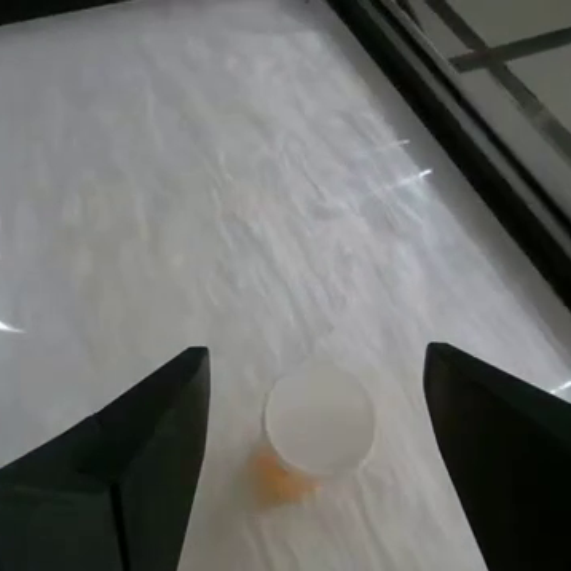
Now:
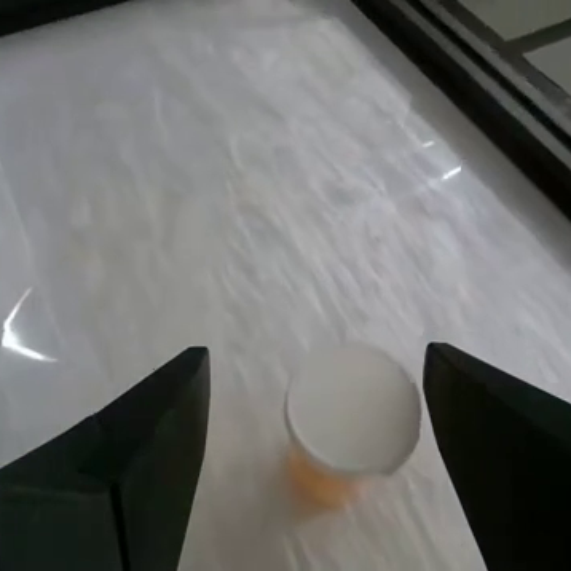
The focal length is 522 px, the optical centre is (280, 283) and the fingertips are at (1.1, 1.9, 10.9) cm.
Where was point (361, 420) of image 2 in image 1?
[325, 431]
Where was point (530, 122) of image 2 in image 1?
[483, 142]
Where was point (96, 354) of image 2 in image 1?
[83, 351]
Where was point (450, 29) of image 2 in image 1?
[421, 47]
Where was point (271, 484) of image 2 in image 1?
[238, 479]
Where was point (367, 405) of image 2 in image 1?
[331, 418]
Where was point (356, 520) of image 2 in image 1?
[311, 513]
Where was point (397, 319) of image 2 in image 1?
[360, 332]
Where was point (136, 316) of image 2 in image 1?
[121, 316]
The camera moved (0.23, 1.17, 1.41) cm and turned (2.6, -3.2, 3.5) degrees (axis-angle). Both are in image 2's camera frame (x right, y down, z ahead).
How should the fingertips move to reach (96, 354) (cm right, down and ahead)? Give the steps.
In image 1: (83, 351)
Lens distortion: small
Without the rotation = (83, 351) rotated by (-2.6, 3.2, -3.5) degrees = (119, 385)
Shift in y = 385 − 354 = 31 px
Pixels from centre = 385 − 283 = 102 px
Depth = (focal length × move down − pixels from centre × move ahead) / shift = (522 × 1.17 − 102 × 1.41) / 31 = (610.74 − 143.82) / 31 = 466.92 / 31 = 15.1 cm
Right of the camera = (x − centre x) × depth / focal length = (96 − 280) × 15.1 / 522 = -5.3 cm
Down from the camera = (y − centre y) × depth / focal length = (354 − 283) × 15.1 / 522 = 2.1 cm
From the fingertips = (right, down, depth) − fingertips = (-5.3, 2.1, 15.1) − (1.1, 1.9, 10.9) = (-6.4, 0.2, 4.2) cm
Between the fingers? no
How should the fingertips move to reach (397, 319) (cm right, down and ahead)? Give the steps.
In image 1: (360, 332)
Lens distortion: small
Without the rotation = (360, 332) rotated by (-2.6, 3.2, -3.5) degrees = (394, 351)
Shift in y = 351 − 319 = 32 px
Pixels from centre = 351 − 283 = 68 px
Depth = (focal length × move down − pixels from centre × move ahead) / shift = (522 × 1.17 − 68 × 1.41) / 32 = (610.74 − 95.88) / 32 = 514.86 / 32 = 16.1 cm
Right of the camera = (x − centre x) × depth / focal length = (397 − 280) × 16.1 / 522 = 3.6 cm
Down from the camera = (y − centre y) × depth / focal length = (319 − 283) × 16.1 / 522 = 1.1 cm
From the fingertips = (right, down, depth) − fingertips = (3.6, 1.1, 16.1) − (1.1, 1.9, 10.9) = (2.5, -0.8, 5.2) cm
Between the fingers? no
